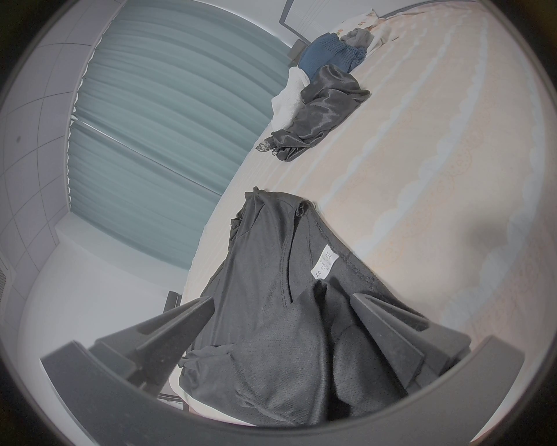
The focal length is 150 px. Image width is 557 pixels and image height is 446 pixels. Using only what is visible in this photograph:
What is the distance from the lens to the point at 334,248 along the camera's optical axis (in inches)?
5.13

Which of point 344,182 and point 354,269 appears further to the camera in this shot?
point 344,182

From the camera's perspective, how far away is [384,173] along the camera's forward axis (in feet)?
0.388

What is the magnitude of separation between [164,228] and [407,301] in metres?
2.384

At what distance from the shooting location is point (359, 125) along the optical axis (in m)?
0.171

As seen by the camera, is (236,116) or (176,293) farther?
(176,293)

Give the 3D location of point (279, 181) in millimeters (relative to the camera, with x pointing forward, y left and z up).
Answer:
(312, -3, 88)

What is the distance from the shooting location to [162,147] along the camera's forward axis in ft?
4.000

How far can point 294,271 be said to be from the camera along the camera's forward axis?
165mm

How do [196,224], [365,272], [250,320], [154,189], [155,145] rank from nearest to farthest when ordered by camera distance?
1. [365,272]
2. [250,320]
3. [155,145]
4. [154,189]
5. [196,224]

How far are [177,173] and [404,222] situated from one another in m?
1.872

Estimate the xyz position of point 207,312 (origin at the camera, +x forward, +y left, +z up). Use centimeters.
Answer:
(8.2, 4.5, -5.7)

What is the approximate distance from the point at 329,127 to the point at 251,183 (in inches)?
14.02

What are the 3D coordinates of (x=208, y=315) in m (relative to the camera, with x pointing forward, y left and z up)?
(0.083, 0.045, -0.060)

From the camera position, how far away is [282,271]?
176 mm

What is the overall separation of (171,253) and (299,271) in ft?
8.576

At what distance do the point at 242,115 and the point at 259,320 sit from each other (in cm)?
160.8

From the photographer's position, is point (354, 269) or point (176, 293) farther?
point (176, 293)

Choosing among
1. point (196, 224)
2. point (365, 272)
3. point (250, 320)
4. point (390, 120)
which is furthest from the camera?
point (196, 224)

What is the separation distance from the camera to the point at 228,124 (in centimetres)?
126.1

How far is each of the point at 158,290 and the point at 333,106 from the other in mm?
2837

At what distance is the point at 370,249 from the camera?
0.106 metres

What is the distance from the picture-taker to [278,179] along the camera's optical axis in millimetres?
325
